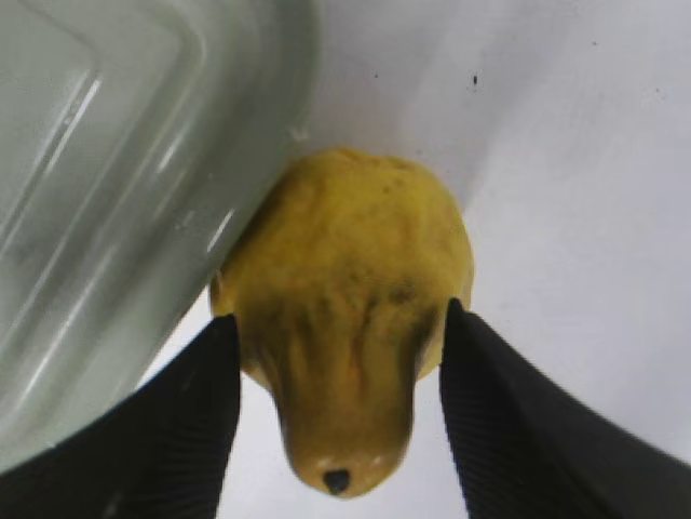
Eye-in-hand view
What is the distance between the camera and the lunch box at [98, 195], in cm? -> 10.5cm.
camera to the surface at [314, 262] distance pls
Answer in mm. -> 117mm.
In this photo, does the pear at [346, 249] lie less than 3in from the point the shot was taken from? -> No.
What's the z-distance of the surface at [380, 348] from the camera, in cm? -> 11.0cm.
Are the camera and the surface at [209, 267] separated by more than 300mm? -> No.
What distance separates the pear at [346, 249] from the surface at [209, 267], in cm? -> 3.0cm.
